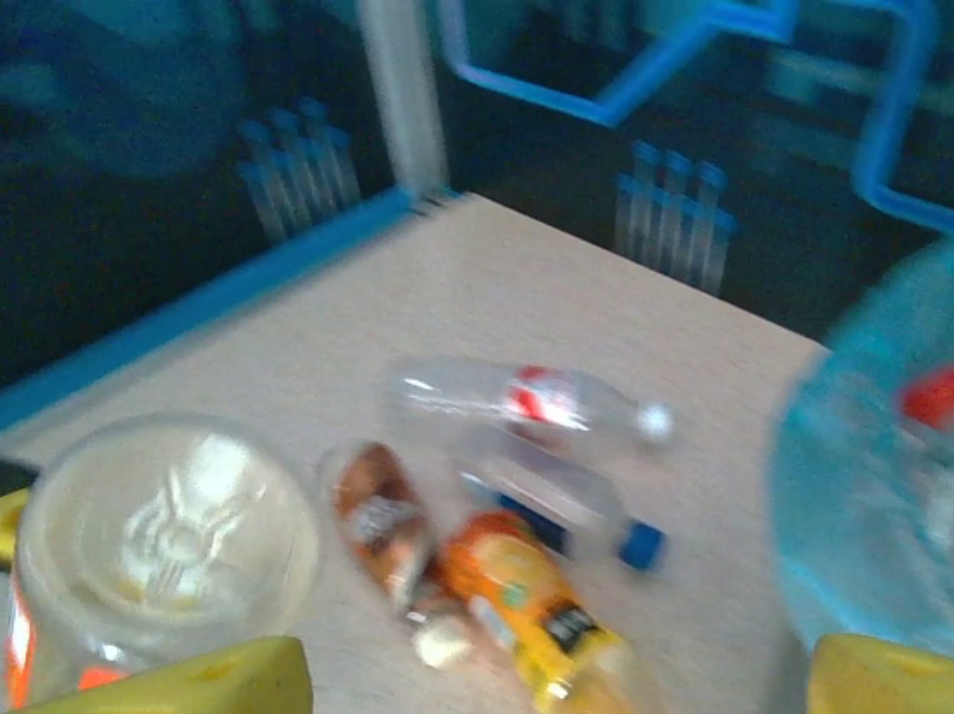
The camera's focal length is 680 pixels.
**Question:** Suppose a toy car drives from the red cap near (946, 394) straight to the photo's left side. Does it have to cross the middle of the photo?
**Answer:** yes

**Question:** If the red cap near (946, 394) must end up exactly halfway across the photo, which way does it travel, left or right?
**Answer:** left

